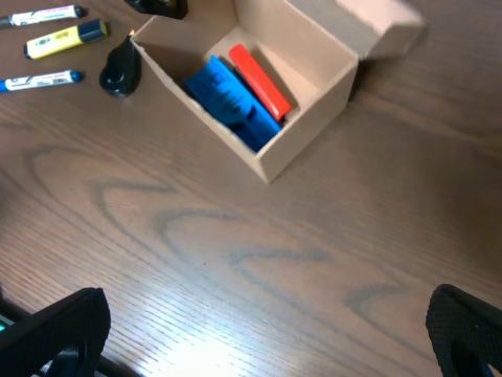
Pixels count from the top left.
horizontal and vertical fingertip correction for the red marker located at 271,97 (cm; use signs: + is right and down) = +0.5, -0.3
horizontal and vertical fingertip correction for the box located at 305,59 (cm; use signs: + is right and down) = +4.5, -4.3
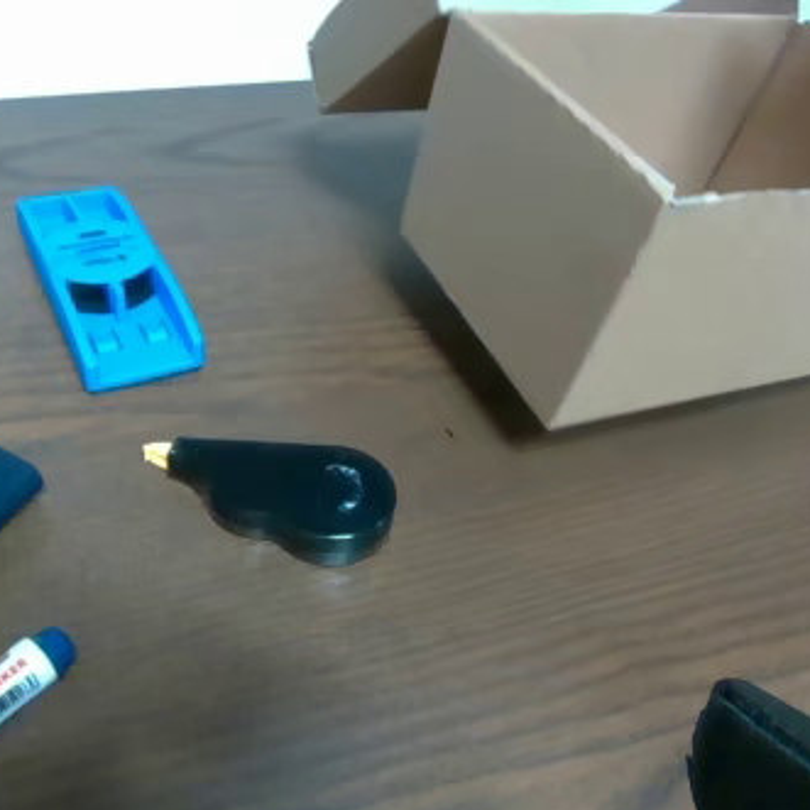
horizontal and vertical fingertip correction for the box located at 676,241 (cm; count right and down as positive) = +10.4, -2.3
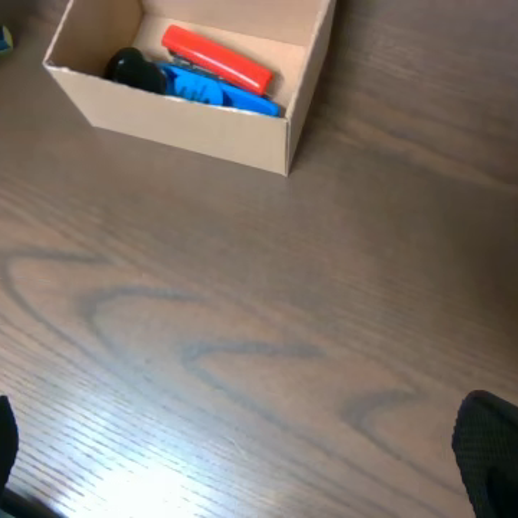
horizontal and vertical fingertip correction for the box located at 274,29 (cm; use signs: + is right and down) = +3.7, -8.4
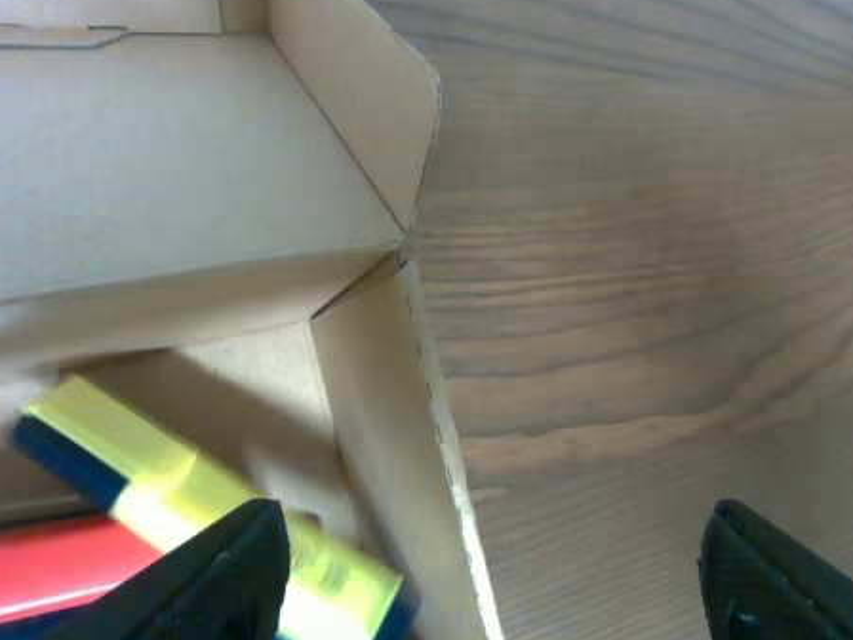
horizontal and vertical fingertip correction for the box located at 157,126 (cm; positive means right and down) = -8.6, -4.6
